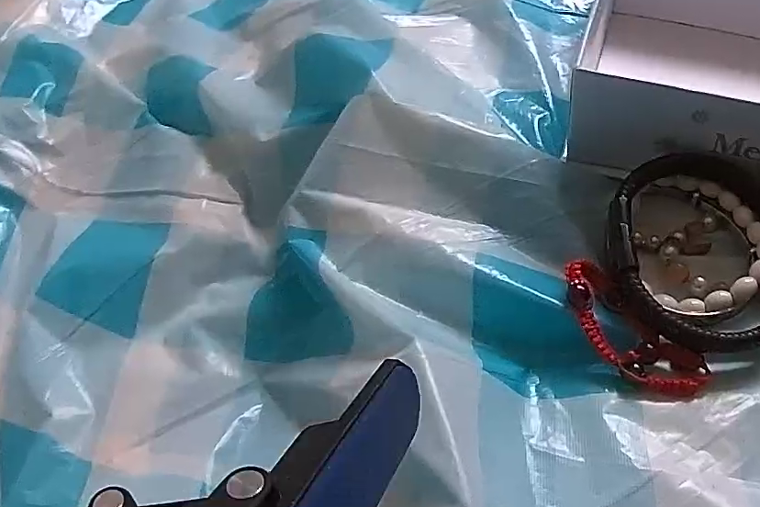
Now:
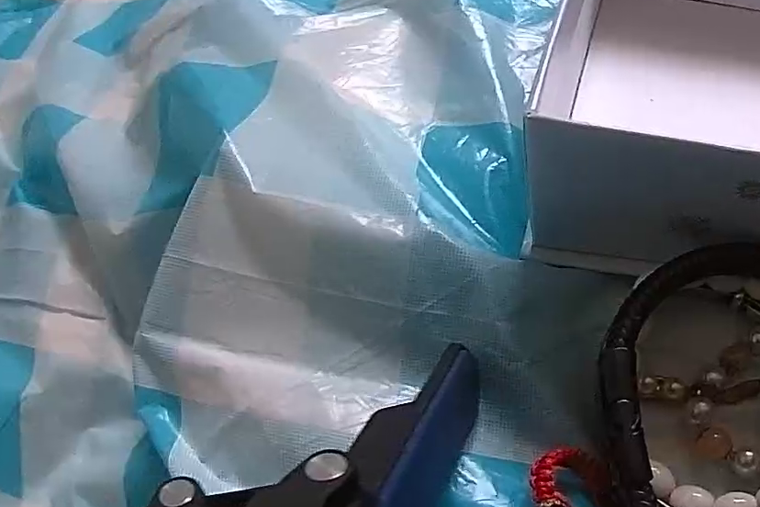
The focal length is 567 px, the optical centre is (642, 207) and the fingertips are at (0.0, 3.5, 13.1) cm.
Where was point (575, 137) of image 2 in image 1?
[601, 82]
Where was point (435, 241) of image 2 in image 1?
[512, 141]
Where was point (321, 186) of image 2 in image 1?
[438, 106]
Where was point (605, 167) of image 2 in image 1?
[618, 101]
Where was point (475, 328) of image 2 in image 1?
[536, 188]
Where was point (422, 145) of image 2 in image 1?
[493, 101]
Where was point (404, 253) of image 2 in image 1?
[494, 144]
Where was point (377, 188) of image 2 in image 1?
[475, 112]
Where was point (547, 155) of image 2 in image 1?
[583, 93]
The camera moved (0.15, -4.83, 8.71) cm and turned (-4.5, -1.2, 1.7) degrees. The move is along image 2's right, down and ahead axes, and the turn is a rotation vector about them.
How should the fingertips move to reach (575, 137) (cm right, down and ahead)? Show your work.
Match in image 1: (601, 82)
Lens distortion: small
Corrected for the turn = (601, 82) rotated by (4.5, 1.2, -1.7) degrees = (608, 36)
Parallax in y = 36 - 137 = -101 px
Pixels from centre = 36 - 207 = -171 px
Depth = (focal length * move down - pixels from centre * move ahead) / parallax = (567 * (-4.83) - (-171) * 8.71) / (-101) = (-2738.61 - (-1489.41)) / (-101) = -1249.2 / (-101) = 12.4 cm
Right of the camera = (x - centre x) * depth / focal length = (575 - 642) * 12.4 / 567 = -1.5 cm
Down from the camera = (y - centre y) * depth / focal length = (137 - 207) * 12.4 / 567 = -1.5 cm
From the fingertips = (right, down, depth) - fingertips = (-1.5, -1.5, 12.4) - (0.0, 3.5, 13.1) = (-1.5, -5.0, -0.7) cm
Would the fingertips close on that exact spot? no
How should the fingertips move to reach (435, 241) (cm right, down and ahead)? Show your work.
Match in image 1: (512, 141)
Lens distortion: small
Corrected for the turn = (512, 141) rotated by (4.5, 1.2, -1.7) degrees = (520, 100)
Parallax in y = 100 - 241 = -141 px
Pixels from centre = 100 - 207 = -107 px
Depth = (focal length * move down - pixels from centre * move ahead) / parallax = (567 * (-4.83) - (-107) * 8.71) / (-141) = (-2738.61 - (-931.97)) / (-141) = -1806.64 / (-141) = 12.8 cm
Right of the camera: about -4.9 cm
Down from the camera: about 0.8 cm
From the fingertips = (right, down, depth) - fingertips = (-4.9, 0.8, 12.8) - (0.0, 3.5, 13.1) = (-4.9, -2.7, -0.3) cm
Would the fingertips close on that exact spot? no
